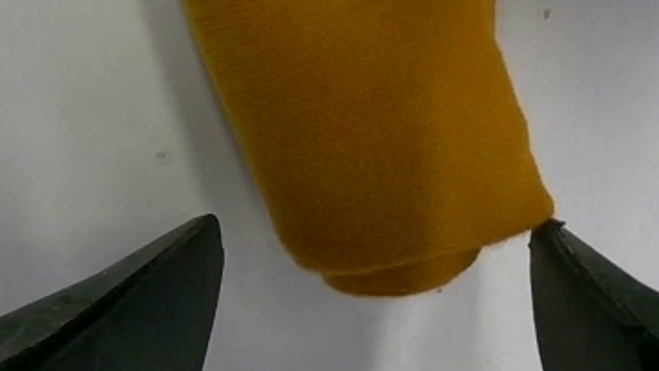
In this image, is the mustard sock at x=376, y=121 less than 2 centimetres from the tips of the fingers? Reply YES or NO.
NO

